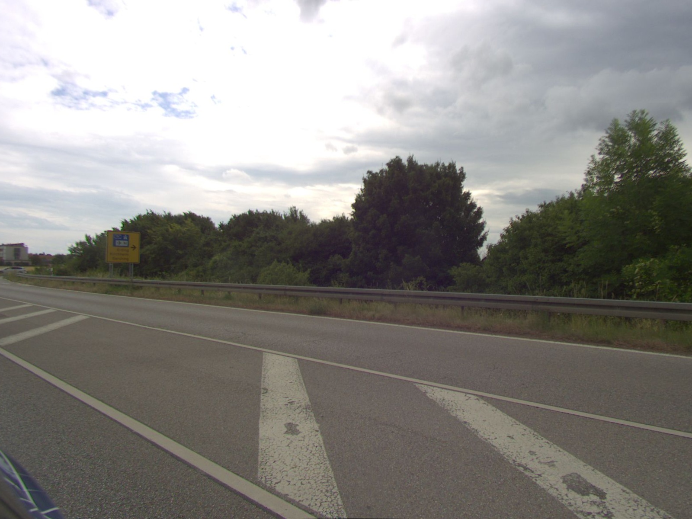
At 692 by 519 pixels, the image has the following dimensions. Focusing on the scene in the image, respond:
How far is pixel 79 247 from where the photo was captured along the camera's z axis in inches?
1992

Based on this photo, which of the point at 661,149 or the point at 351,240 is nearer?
the point at 661,149

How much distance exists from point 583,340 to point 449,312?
317 cm

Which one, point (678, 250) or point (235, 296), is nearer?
point (678, 250)

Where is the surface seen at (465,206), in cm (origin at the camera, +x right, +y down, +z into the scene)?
(664, -286, 2378)

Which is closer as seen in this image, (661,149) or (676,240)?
(676,240)

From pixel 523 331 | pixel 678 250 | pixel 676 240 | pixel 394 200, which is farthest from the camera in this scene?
pixel 394 200

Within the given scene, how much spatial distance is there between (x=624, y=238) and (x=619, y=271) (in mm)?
2072

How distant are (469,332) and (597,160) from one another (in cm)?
603

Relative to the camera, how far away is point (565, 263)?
12.2 metres

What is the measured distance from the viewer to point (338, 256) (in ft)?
84.3

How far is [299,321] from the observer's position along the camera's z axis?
11080 millimetres

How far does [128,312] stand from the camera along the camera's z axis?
14.3 metres

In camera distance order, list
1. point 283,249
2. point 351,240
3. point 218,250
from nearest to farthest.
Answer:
point 351,240, point 283,249, point 218,250

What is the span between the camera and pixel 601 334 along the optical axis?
7.65m

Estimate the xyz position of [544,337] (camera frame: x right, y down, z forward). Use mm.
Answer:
(3787, 1436, 8126)

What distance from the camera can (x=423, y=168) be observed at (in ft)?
78.9

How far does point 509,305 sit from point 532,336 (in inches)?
41.4

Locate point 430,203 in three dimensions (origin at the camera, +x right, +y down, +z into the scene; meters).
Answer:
(4.94, -3.18, 25.08)

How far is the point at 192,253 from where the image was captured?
38456 millimetres

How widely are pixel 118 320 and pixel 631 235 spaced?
13.4 meters

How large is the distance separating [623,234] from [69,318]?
597 inches

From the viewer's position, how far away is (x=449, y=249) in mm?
25375
